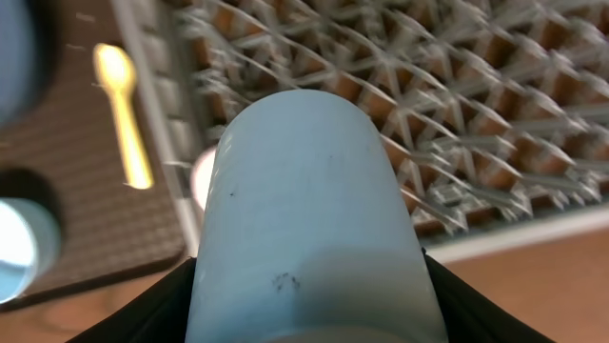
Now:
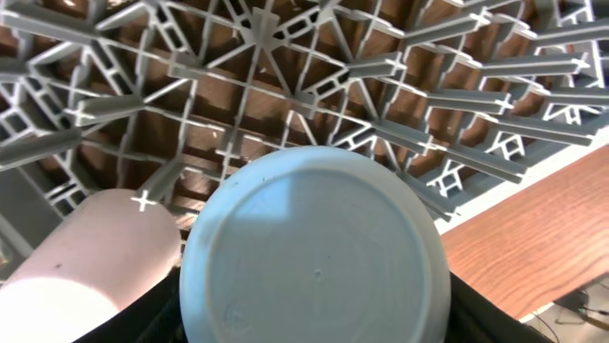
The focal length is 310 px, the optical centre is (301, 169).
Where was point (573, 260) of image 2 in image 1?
out of view
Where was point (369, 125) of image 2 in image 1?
[455, 137]
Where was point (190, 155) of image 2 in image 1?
hidden
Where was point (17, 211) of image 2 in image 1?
[197, 133]
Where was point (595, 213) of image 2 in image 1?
out of view
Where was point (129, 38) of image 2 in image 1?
[299, 41]
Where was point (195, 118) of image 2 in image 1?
hidden
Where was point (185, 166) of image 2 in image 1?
hidden
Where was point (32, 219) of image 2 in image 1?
[202, 142]
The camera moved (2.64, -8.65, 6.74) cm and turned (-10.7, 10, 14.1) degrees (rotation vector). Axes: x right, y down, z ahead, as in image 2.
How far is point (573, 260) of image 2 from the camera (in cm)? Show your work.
Match in image 1: out of view, so can't triangulate
Depth by eye ≈ 35.4 cm
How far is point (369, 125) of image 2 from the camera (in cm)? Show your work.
Match in image 1: (455, 137)
Lens distortion: small
Without the rotation = (455, 137) rotated by (10.7, -10, -14.1) degrees = (379, 51)
Parallax in y = 51 - 125 = -74 px
Pixels from centre = 51 - 169 = -118 px
Depth = (focal length · move down - pixels from centre · move ahead) / parallax = (310 · (-8.65) - (-118) · 6.74) / (-74) = (-2681.5 - (-795.32)) / (-74) = -1886.18 / (-74) = 25.5 cm
